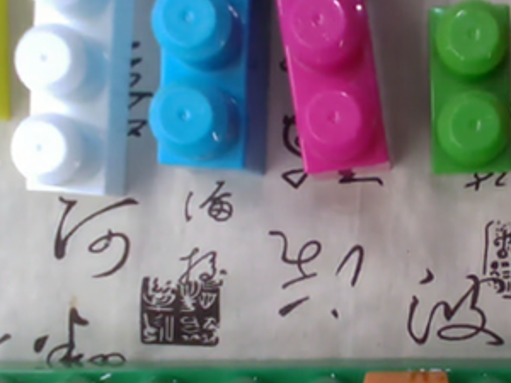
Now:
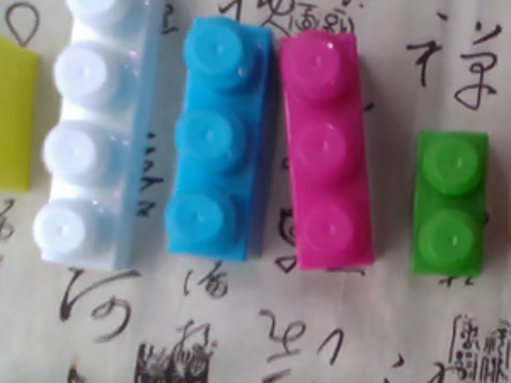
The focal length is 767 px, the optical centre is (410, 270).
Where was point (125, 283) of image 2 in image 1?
[122, 212]
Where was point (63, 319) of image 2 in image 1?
[59, 256]
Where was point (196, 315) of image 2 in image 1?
[201, 242]
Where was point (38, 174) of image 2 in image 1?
[18, 97]
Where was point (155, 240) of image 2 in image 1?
[150, 161]
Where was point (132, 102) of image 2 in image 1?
[108, 3]
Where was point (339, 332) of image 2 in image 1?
[359, 249]
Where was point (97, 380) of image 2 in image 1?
[101, 320]
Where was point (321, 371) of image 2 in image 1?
[342, 295]
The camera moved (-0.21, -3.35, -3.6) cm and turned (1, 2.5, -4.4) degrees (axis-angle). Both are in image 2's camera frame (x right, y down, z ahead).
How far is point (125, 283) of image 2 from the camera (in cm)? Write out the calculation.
Same point in image 1: (122, 212)
Lens distortion: small
Corrected for the turn = (122, 212) rotated by (-1, -2.5, 4.4) degrees = (89, 201)
Disparity in y = 201 - 283 = -82 px
Pixels from centre = 201 - 270 = -69 px
Depth = (focal length * move down - pixels from centre * move ahead) / disparity = (767 * (-3.35) - (-69) * (-3.6)) / (-82) = (-2569.45 - 248.4) / (-82) = -2817.85 / (-82) = 34.4 cm
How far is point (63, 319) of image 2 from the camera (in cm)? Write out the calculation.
Same point in image 1: (59, 256)
Lens distortion: small
Corrected for the turn = (59, 256) rotated by (-1, -2.5, 4.4) degrees = (20, 240)
Disparity in y = 240 - 319 = -79 px
Pixels from centre = 240 - 270 = -30 px
Depth = (focal length * move down - pixels from centre * move ahead) / disparity = (767 * (-3.35) - (-30) * (-3.6)) / (-79) = (-2569.45 - 108) / (-79) = -2677.45 / (-79) = 33.9 cm
